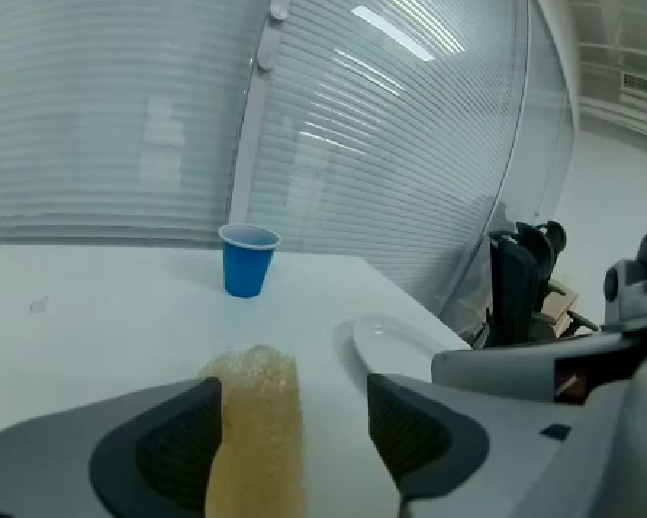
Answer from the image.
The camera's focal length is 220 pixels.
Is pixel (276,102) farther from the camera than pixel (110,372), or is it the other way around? pixel (276,102)
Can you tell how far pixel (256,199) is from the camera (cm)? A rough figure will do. approximately 42 cm
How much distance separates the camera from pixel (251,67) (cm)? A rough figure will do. approximately 29 cm
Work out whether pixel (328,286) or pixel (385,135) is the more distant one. pixel (385,135)
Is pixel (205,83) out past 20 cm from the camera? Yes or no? yes
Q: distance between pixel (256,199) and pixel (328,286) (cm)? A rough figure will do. approximately 23 cm
